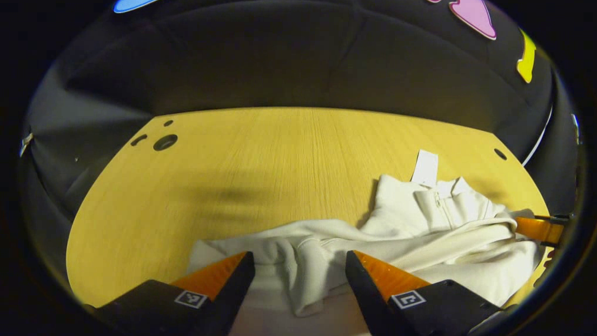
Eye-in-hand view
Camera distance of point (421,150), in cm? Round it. That's 29 cm.
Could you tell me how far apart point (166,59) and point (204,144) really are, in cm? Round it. It comes to 22 cm.
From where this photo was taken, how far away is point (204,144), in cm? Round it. 29 cm, roughly.
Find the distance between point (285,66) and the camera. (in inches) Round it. It's roughly 11 in from the lens.
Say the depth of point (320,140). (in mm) Point (320,140) sits about 298 mm away.
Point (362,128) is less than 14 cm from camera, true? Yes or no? no
